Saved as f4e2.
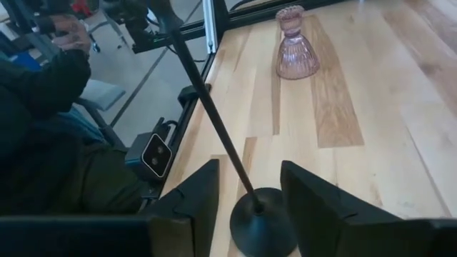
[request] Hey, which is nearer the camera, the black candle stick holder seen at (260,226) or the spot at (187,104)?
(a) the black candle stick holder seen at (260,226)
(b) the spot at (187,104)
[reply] a
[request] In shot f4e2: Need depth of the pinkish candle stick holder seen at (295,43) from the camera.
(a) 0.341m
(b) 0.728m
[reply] a
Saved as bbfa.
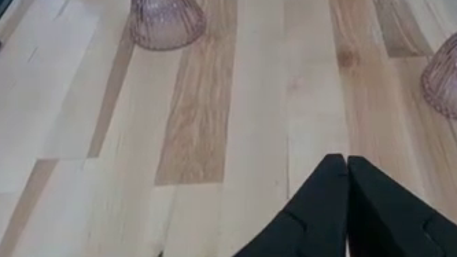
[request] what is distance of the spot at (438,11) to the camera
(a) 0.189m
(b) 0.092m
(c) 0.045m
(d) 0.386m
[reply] d
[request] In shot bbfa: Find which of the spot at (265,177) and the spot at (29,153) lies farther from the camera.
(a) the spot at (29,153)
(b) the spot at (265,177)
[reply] a
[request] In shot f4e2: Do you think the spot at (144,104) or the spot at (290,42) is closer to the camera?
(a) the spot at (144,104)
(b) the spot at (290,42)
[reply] b
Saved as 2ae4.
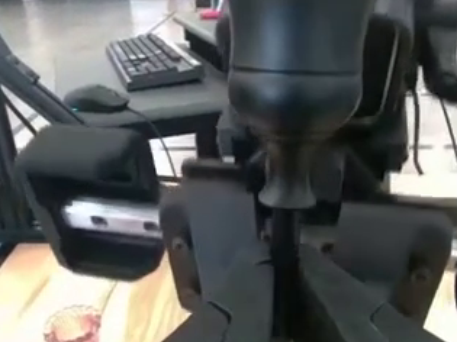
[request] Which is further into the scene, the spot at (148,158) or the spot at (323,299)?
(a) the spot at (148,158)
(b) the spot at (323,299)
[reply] a
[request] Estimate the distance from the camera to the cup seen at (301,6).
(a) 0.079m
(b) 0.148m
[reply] a
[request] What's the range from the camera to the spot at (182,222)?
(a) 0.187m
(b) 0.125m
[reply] b
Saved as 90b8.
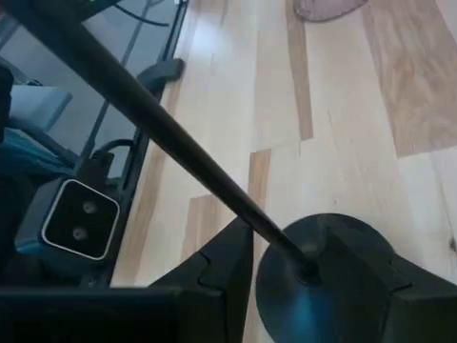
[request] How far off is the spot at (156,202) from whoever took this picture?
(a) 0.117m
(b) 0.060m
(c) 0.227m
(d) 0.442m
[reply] c
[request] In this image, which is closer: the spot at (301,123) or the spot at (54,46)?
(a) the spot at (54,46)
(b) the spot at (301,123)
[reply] a
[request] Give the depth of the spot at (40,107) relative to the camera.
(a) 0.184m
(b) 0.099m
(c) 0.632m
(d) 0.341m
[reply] c
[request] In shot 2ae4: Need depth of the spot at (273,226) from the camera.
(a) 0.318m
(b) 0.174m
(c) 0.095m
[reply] c
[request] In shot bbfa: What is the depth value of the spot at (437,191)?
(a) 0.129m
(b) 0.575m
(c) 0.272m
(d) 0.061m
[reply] c
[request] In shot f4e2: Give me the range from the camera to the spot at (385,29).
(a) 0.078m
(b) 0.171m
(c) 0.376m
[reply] c
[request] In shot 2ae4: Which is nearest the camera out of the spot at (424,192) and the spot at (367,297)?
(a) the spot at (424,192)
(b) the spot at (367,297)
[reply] b
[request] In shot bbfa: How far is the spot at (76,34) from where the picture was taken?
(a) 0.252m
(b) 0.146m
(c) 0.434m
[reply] c
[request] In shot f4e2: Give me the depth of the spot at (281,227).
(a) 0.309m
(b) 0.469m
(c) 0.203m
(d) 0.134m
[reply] c
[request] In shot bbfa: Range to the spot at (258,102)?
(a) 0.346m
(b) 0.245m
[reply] a
